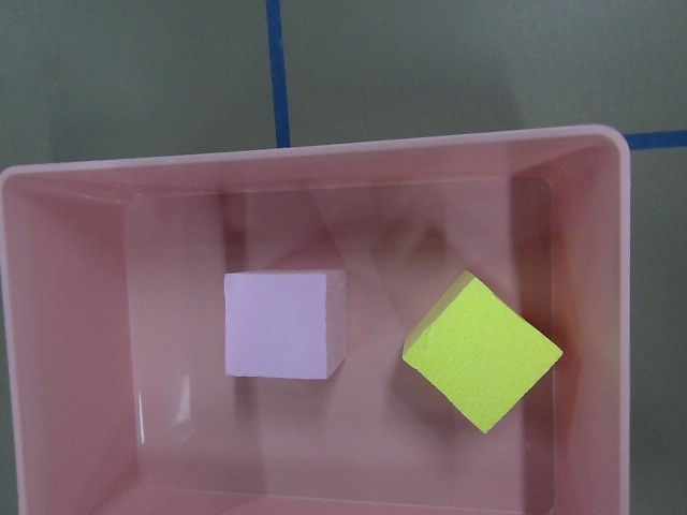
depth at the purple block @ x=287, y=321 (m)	0.287
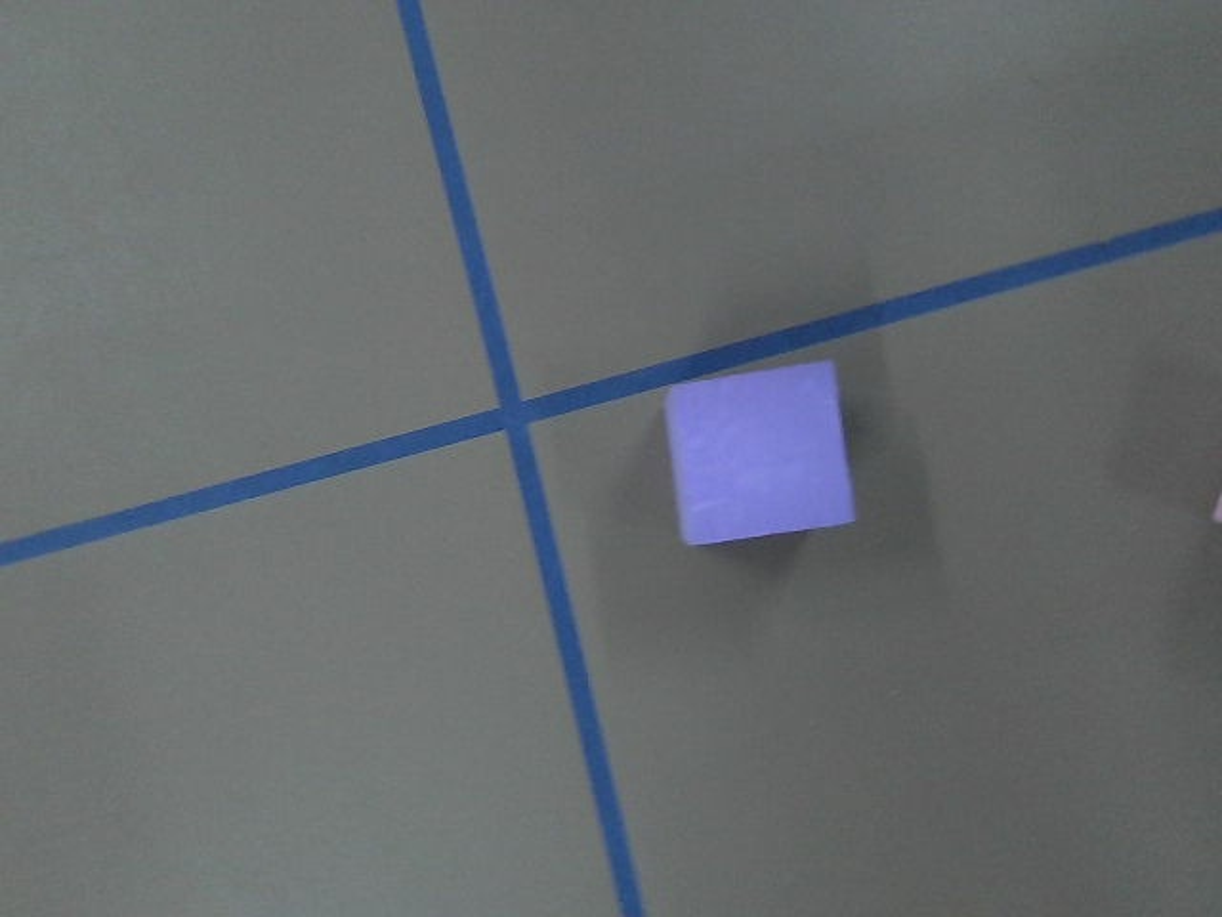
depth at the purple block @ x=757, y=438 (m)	0.326
